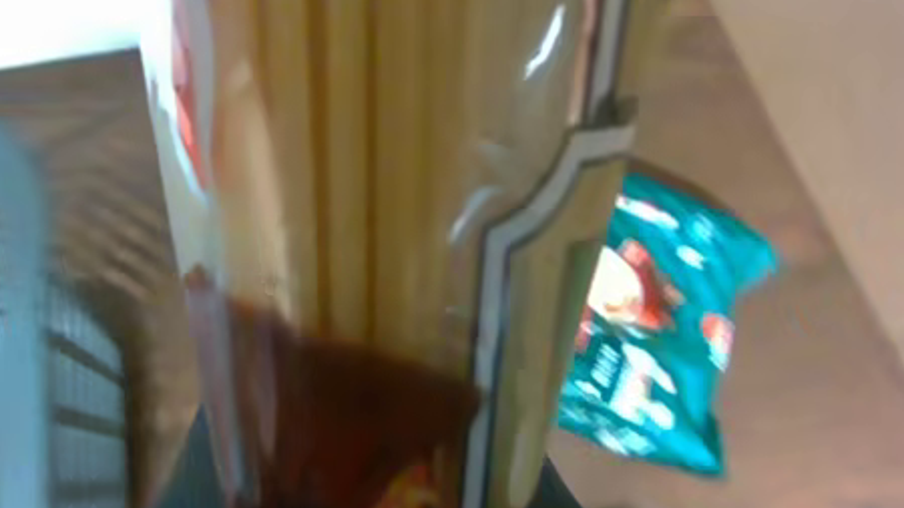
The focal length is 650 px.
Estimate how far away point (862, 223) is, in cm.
55.7
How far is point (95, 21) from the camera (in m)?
0.587
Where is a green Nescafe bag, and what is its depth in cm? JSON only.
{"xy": [684, 256], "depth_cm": 49.9}
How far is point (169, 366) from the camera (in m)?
0.512
